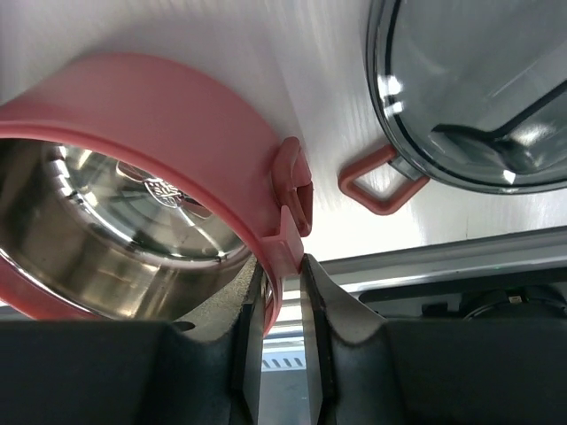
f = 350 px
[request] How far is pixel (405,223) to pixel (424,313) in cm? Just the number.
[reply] 9
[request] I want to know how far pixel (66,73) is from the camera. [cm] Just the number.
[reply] 13
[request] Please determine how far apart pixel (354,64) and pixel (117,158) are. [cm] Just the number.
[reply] 10
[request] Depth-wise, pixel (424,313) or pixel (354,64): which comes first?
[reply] pixel (354,64)
